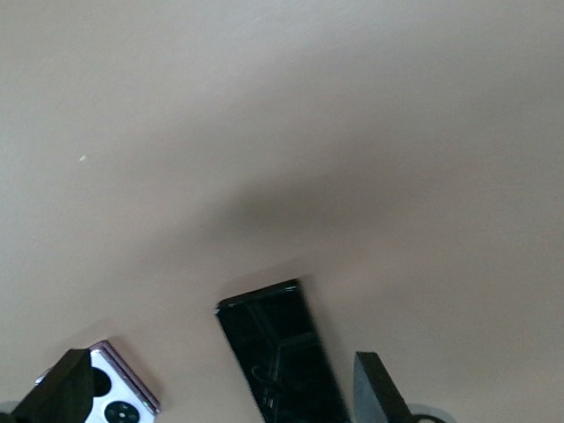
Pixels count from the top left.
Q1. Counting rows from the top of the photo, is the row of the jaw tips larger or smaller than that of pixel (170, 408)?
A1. Smaller

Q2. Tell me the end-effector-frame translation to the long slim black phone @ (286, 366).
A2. Right 0.037 m / down 0.094 m / forward 0.185 m

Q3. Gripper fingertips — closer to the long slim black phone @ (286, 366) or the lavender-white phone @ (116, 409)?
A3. The long slim black phone

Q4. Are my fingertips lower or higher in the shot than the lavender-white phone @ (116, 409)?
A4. Higher

